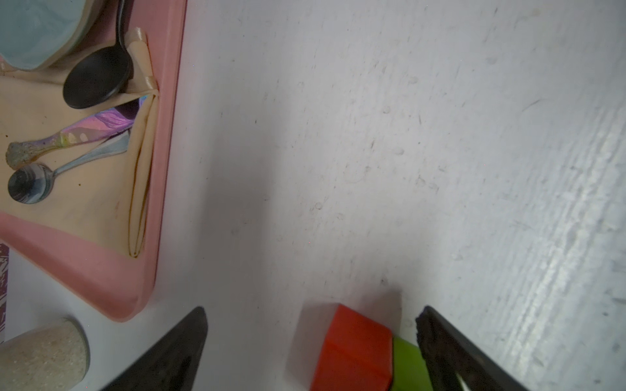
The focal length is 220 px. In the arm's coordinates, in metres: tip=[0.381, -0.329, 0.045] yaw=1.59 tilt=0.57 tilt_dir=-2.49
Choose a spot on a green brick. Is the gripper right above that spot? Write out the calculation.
Green brick: at (406, 365)
Spot straight below the gripper: (331, 285)
Offset right in the image ≈ 0.039 m
Offset up in the image ≈ -0.018 m
Image right, in the arm's axes = (cos(yaw), sin(yaw)) = (cos(1.59), sin(1.59)) = (-0.019, 1.000)
Image up, in the arm's axes = (-sin(yaw), cos(yaw)) = (-1.000, -0.019)
Move = offset right × image right + offset up × image up = 0.039 × (-0.019, 1.000) + (-0.018) × (-1.000, -0.019) = (0.017, 0.039) m
Goal = tip + move = (0.381, -0.329) + (0.017, 0.039) = (0.398, -0.290) m
Length of the move = √(0.017² + 0.039²) = 0.043 m
Lined up (within 0.02 m)? 0.043 ≥ 0.02, so no
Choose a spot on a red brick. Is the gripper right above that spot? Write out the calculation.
Red brick: at (352, 348)
Spot straight below the gripper: (331, 285)
Offset right in the image ≈ 0.017 m
Offset up in the image ≈ -0.012 m
Image right, in the arm's axes = (cos(yaw), sin(yaw)) = (cos(1.59), sin(1.59)) = (-0.019, 1.000)
Image up, in the arm's axes = (-sin(yaw), cos(yaw)) = (-1.000, -0.019)
Move = offset right × image right + offset up × image up = 0.017 × (-0.019, 1.000) + (-0.012) × (-1.000, -0.019) = (0.012, 0.017) m
Goal = tip + move = (0.381, -0.329) + (0.012, 0.017) = (0.393, -0.312) m
Length of the move = √(0.012² + 0.017²) = 0.021 m
Lined up (within 0.02 m)? 0.021 ≥ 0.02, so no
